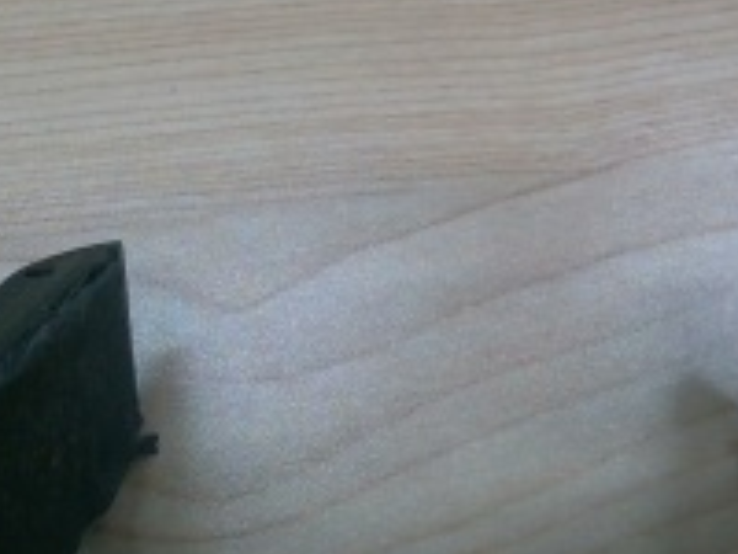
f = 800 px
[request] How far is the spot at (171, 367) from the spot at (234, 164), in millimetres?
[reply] Around 32 millimeters.
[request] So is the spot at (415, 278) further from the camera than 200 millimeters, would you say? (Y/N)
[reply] N.
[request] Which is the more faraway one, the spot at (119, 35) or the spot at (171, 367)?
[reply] The spot at (119, 35).
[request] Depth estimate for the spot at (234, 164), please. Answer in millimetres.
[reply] Roughly 119 millimeters.
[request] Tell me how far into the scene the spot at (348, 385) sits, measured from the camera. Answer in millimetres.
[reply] Around 104 millimeters.
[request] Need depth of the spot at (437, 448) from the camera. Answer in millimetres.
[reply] 100 millimeters or so.
